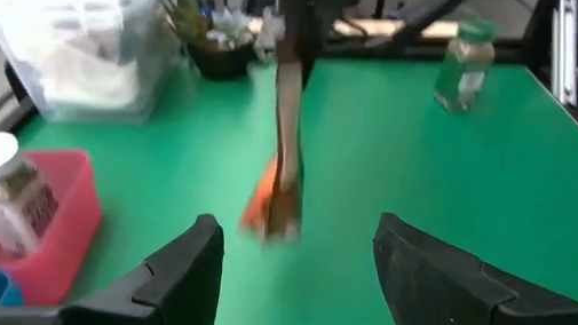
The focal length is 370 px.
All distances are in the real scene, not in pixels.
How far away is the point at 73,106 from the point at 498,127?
0.567 meters

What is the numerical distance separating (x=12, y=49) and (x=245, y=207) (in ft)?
1.126

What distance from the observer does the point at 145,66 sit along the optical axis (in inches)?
19.19

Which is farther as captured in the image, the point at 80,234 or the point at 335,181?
the point at 335,181

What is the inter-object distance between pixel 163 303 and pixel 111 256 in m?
0.325

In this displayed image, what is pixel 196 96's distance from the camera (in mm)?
563

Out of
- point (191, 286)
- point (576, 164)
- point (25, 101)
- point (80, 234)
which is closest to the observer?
point (191, 286)

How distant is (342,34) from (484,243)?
18.50 inches

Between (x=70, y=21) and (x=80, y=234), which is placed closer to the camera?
(x=80, y=234)

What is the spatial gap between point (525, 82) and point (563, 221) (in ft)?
0.980

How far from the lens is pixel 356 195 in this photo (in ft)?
1.326

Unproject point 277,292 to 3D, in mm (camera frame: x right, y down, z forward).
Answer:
(-10, 110, 313)

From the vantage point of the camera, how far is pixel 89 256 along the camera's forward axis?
338 mm

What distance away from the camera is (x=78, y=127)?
0.498 meters

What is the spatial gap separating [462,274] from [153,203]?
0.369m

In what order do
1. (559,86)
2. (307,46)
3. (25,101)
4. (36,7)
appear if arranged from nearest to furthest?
(307,46) < (36,7) < (25,101) < (559,86)

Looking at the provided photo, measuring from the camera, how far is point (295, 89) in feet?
0.779

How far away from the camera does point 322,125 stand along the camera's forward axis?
50.5 cm

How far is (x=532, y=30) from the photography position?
64.6 centimetres

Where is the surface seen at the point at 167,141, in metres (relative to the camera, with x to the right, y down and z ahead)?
(-0.159, -0.028, 0.476)

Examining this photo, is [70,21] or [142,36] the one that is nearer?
[70,21]

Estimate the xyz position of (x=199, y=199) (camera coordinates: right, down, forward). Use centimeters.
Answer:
(-9.7, 4.0, 39.7)

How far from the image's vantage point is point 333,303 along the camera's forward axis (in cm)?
30.5
